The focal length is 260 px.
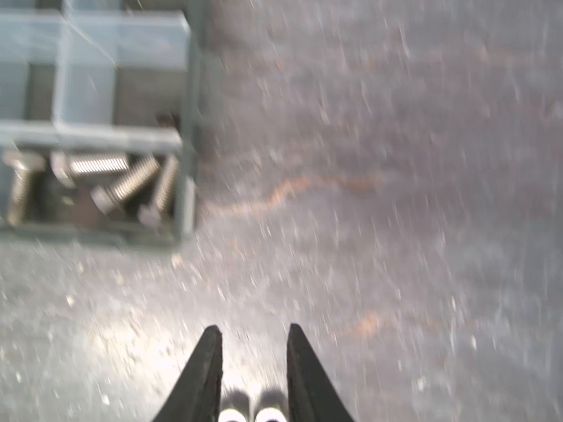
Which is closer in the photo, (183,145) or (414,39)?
(183,145)

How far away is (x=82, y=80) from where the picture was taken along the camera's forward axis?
155 mm

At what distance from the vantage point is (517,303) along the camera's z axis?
220 mm

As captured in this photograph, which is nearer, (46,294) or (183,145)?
(183,145)

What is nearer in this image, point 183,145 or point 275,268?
point 183,145

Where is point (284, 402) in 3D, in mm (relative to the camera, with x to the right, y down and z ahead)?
(1, 133, 208)

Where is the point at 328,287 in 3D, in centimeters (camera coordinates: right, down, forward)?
(3.4, 5.4, 21.0)

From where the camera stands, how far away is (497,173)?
0.718 ft

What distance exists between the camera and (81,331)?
7.73 inches

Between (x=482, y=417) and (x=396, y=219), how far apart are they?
0.147 metres

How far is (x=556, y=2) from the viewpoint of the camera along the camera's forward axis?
0.728ft

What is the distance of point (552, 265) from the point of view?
0.222 m

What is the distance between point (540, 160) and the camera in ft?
0.725

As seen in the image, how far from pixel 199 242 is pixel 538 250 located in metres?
0.256

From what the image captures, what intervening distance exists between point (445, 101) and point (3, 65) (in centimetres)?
33.3

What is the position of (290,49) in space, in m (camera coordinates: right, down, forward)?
(0.006, -0.121, 0.206)

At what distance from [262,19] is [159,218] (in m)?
0.168

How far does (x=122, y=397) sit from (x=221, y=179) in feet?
0.572

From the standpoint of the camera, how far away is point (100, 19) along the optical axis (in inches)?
5.50

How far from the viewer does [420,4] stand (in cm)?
21.4

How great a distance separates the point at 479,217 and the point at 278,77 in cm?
18.4
